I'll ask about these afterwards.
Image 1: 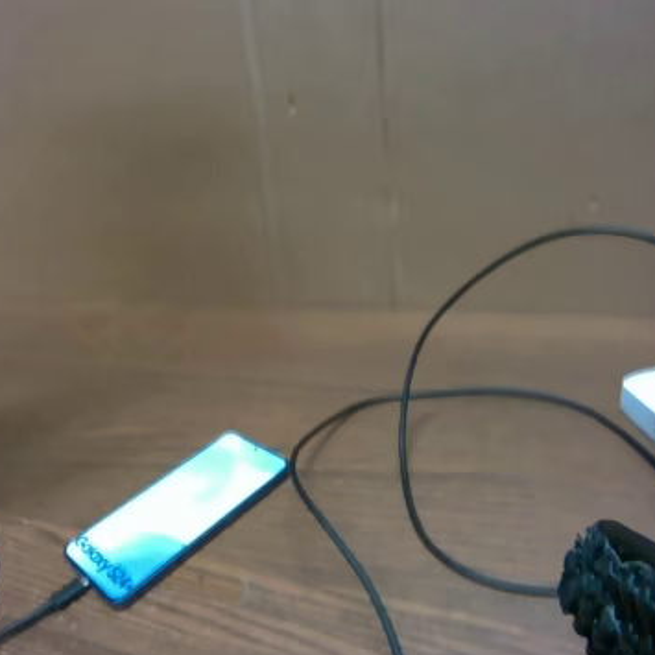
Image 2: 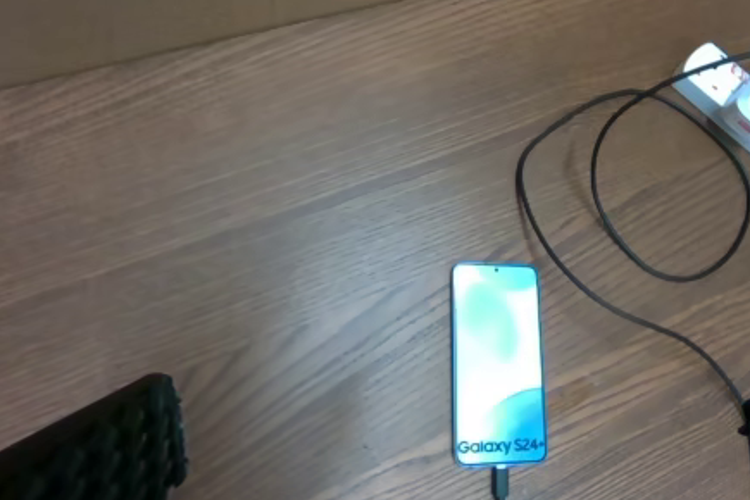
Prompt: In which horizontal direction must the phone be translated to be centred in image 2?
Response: left

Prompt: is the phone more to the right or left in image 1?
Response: left

